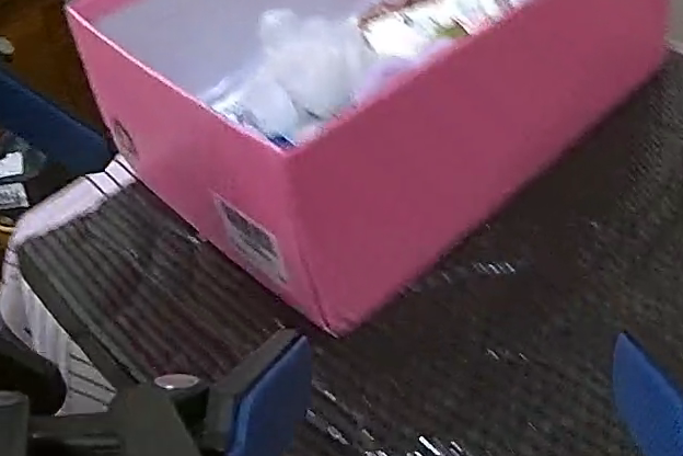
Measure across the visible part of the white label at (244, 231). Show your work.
Actual size ~ 5.0 cm
Edges: (217, 196), (285, 282)
Size in the image = sqrt((285 - 217)**2 + (282 - 196)**2) = 110 px
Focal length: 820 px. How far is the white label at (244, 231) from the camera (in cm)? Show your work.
Distance from the camera = focal length * actual size / size in the image = 820 * 5.0 / 110 = 37.3 cm
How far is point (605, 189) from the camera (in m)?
0.427
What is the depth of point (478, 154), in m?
0.385
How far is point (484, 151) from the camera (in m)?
0.389
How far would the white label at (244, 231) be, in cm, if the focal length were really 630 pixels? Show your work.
Distance from the camera = focal length * actual size / size in the image = 630 * 5.0 / 110 = 28.6 cm
